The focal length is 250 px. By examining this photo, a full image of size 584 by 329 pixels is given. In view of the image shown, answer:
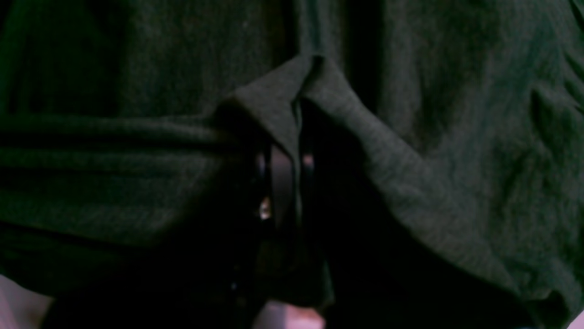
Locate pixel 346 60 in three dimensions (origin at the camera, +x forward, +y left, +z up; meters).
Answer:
(0.115, -0.025, 0.048)

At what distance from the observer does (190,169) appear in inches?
4.20

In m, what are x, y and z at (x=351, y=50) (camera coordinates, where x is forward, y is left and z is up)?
(0.115, -0.027, 0.053)

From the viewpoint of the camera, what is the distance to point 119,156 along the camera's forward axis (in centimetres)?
10.8

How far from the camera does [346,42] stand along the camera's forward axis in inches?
4.52

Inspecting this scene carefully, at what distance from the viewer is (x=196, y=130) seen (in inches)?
4.18

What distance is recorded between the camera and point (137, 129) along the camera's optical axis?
107 millimetres

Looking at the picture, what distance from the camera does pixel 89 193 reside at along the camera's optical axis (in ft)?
0.36

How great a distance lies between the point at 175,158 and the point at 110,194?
34 millimetres

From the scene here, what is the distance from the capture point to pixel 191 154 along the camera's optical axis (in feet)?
0.35

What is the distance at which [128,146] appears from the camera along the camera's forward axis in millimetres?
107

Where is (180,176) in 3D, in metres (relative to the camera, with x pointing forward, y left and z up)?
(0.107, 0.048, -0.005)

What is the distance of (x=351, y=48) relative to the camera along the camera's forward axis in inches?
4.52
